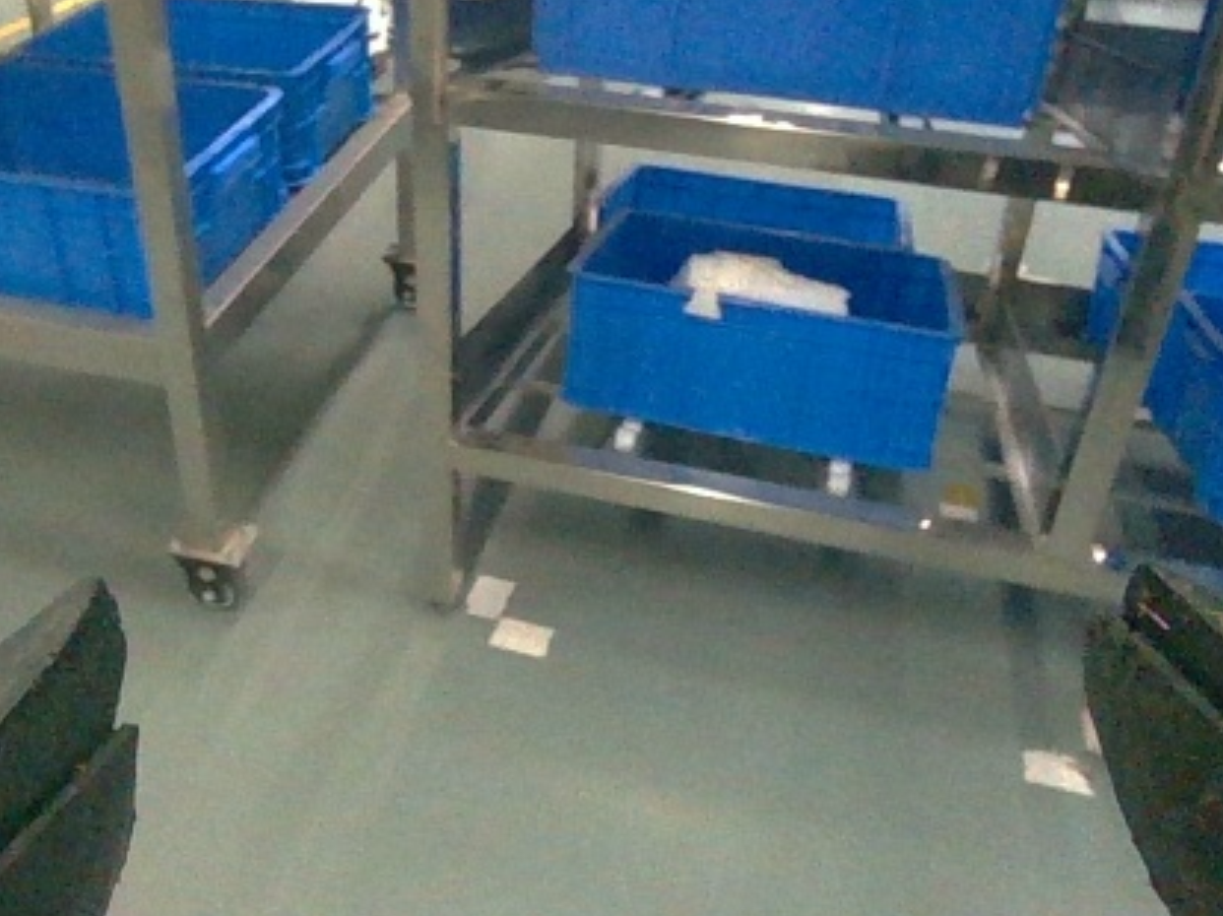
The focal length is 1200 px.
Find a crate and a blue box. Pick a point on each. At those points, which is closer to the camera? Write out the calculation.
Crate: pixel (834, 385), depth ≈ 129.1 cm
Blue box: pixel (861, 7), depth ≈ 104.9 cm
Comparison: 104.9 < 129.1
Closer to the camera: blue box
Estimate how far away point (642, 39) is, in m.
1.116
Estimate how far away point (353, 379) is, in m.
1.920
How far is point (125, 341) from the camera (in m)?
1.300
